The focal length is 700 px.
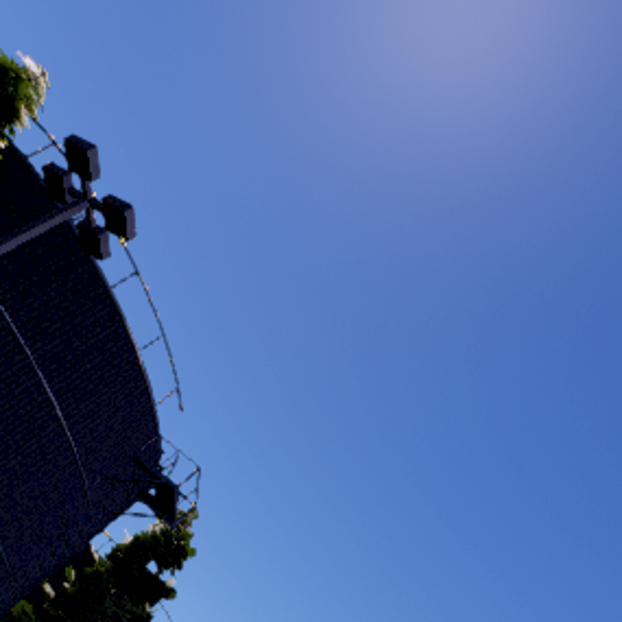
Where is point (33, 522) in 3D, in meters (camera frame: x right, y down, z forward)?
(-7.95, 6.10, 18.33)

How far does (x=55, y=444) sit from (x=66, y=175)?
26.5 ft

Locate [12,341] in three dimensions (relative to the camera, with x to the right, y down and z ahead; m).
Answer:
(-7.78, 0.86, 17.15)

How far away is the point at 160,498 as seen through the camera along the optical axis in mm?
21479

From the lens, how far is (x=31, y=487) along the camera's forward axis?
17852 millimetres

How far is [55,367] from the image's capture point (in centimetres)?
1802

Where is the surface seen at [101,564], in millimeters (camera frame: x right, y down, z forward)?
(-9452, 11453, 28945)

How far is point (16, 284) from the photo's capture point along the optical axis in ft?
57.3

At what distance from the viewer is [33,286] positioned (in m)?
17.8

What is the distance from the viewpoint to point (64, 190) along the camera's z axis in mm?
13826

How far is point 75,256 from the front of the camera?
739 inches

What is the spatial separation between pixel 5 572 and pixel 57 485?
9.82 ft

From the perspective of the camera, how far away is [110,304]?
63.4 ft

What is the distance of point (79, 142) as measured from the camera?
12877 millimetres
